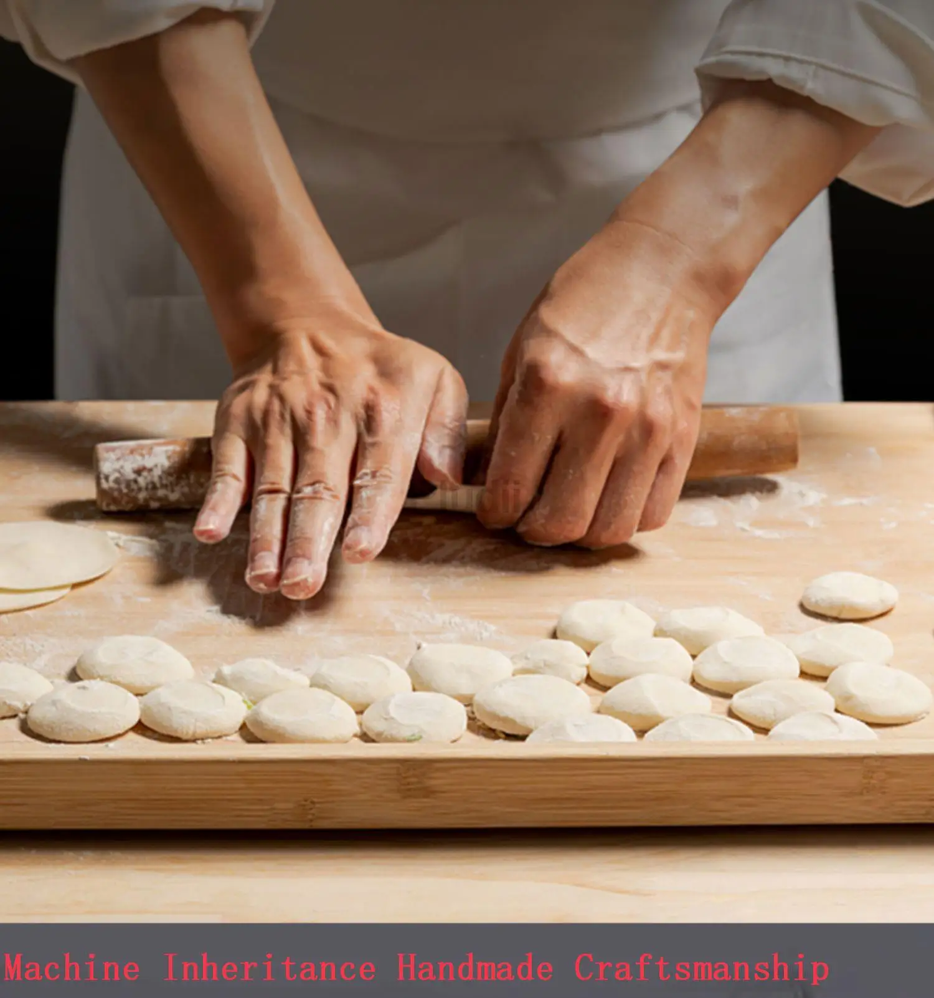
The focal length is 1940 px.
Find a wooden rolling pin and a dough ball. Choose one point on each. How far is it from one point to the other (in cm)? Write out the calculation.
Wooden rolling pin: at (188, 461), depth ~ 90.9 cm
Dough ball: at (134, 663), depth ~ 74.9 cm
Difference across the image ~ 8.1 cm
Depth difference = 90.9 - 74.9 = 16.0 cm
Straight-line distance = sqrt(difference across the image**2 + depth difference**2) = sqrt(8.1**2 + 16.0**2) = 17.9 cm
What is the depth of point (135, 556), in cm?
86.9
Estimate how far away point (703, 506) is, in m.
0.92
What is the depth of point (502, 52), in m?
1.01
